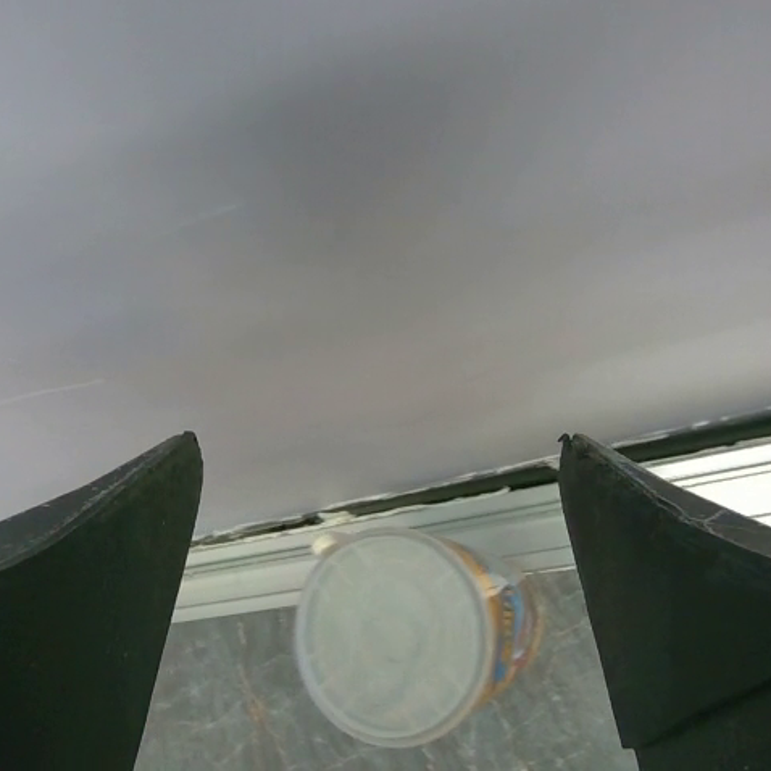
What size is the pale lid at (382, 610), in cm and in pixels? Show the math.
True size ≈ 6.4 cm
Edges: (358, 536), (426, 741)
Size in pixels = √((426 - 358)² + (741 - 536)²) = 216 px
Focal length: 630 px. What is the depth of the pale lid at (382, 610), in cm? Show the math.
Distance from the camera = focal length · true size / size in pixels = 630 · 6.4 / 216 = 18.7 cm
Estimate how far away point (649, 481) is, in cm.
11.2
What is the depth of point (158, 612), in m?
0.12
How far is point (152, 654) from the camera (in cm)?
11.9
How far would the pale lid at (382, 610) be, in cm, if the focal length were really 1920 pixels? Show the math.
Distance from the camera = focal length · true size / size in pixels = 1920 · 6.4 / 216 = 56.9 cm
